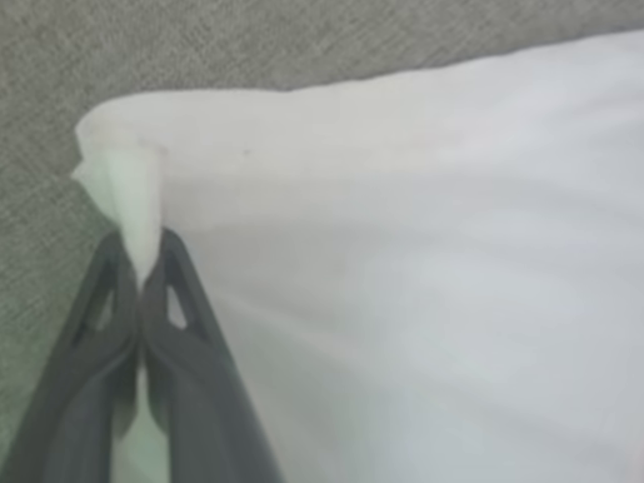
For this image, determine the depth of the point at (357, 115).
1: 12 cm
2: 5 cm
3: 3 cm
4: 8 cm
-> 1
For this image, determine the depth of the point at (468, 337).
1: 7 cm
2: 12 cm
3: 3 cm
4: 4 cm
-> 2
For this image, determine the depth of the point at (394, 338).
1: 12 cm
2: 20 cm
3: 34 cm
-> 1
